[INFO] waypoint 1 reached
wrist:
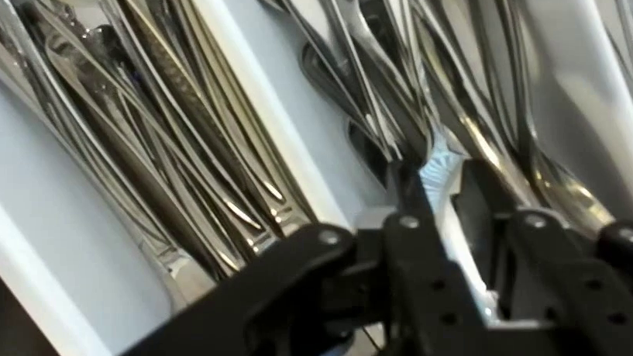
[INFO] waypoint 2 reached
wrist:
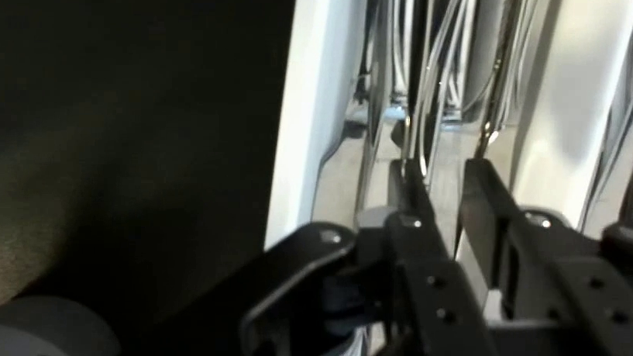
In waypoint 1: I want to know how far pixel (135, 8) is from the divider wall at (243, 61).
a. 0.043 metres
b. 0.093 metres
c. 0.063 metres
a. 0.043 metres
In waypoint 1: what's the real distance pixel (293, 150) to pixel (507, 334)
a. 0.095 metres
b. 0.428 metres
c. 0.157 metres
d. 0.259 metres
a. 0.095 metres
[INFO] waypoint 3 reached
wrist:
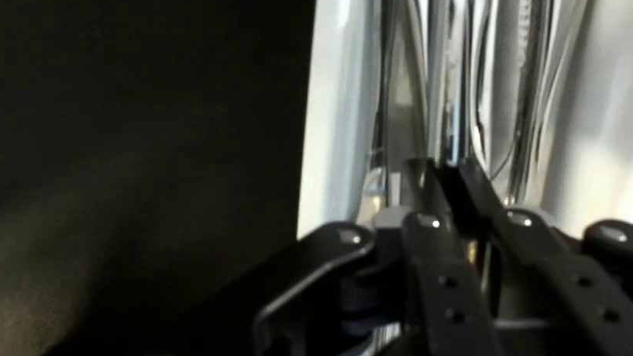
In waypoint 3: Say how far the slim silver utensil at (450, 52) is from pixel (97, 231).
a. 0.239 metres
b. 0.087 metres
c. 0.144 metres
c. 0.144 metres
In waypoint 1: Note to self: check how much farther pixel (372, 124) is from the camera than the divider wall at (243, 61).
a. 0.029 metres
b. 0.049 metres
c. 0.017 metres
a. 0.029 metres
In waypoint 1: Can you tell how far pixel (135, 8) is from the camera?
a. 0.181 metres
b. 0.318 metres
a. 0.181 metres
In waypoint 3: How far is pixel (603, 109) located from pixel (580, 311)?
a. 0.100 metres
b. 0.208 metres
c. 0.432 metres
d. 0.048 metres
a. 0.100 metres
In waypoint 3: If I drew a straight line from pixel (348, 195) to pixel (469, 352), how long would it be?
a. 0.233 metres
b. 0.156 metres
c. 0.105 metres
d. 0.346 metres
c. 0.105 metres
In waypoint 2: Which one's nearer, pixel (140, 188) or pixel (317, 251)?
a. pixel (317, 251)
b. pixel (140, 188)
a. pixel (317, 251)
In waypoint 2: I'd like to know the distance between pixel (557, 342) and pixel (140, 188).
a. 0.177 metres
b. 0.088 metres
a. 0.177 metres
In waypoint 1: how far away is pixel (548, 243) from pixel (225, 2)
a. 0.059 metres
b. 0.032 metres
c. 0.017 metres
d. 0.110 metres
d. 0.110 metres
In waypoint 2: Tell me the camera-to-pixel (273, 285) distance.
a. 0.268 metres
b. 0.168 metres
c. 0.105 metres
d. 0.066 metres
c. 0.105 metres
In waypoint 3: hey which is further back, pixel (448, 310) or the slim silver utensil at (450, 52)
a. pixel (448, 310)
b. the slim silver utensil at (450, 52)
b. the slim silver utensil at (450, 52)
